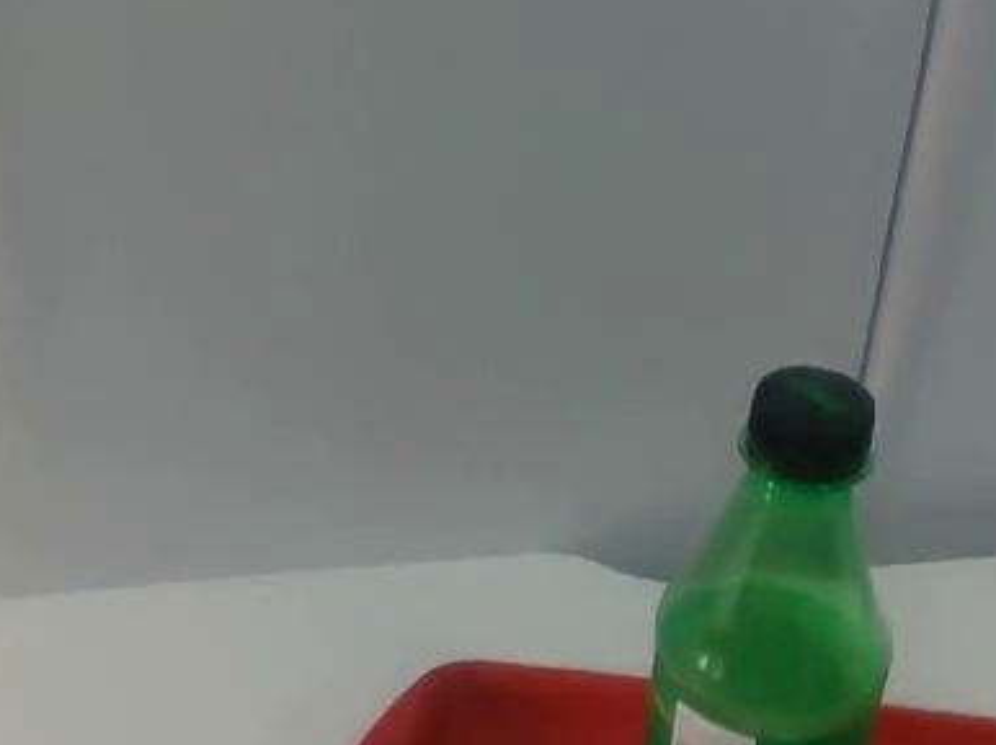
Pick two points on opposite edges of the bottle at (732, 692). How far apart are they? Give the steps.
Real size ≈ 5.7 cm
Edge pixels: (652, 684), (875, 709)
Size in pixels = sqrt((875 - 652)^2 + (709 - 684)^2) = 224 px
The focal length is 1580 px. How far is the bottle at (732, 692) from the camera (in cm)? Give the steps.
Depth = focal length * real size / size in pixels = 1580 * 5.7 / 224 = 40.2 cm
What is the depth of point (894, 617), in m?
0.67
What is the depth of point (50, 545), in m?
0.65
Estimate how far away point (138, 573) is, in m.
0.67
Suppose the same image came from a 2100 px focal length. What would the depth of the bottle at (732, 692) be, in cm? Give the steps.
Depth = focal length * real size / size in pixels = 2100 * 5.7 / 224 = 53.4 cm
